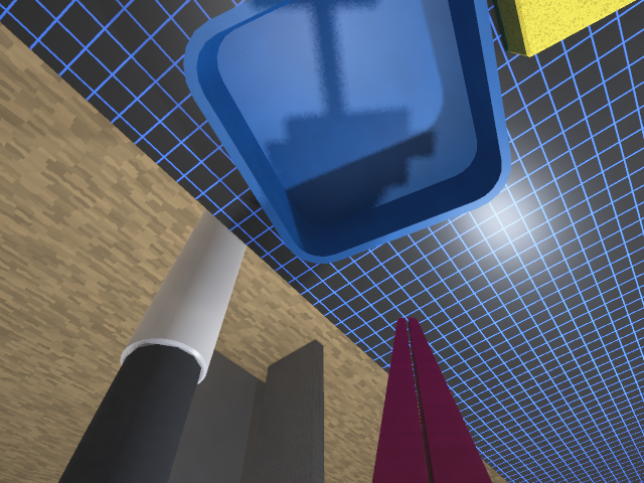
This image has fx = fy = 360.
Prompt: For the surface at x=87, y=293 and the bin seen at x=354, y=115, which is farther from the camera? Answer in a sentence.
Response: The surface at x=87, y=293 is deeper.

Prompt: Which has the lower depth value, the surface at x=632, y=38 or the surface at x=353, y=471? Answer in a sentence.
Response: That's the surface at x=632, y=38.

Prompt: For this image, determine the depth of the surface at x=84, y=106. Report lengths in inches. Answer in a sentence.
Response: The surface at x=84, y=106 sits about 44.7 in away.

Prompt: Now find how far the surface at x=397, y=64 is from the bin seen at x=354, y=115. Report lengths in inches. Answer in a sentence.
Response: The distance is about 1.9 in.

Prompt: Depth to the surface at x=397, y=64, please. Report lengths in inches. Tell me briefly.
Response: About 10.4 in.

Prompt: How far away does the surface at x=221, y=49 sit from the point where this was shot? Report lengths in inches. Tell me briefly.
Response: 10.3 in or so.

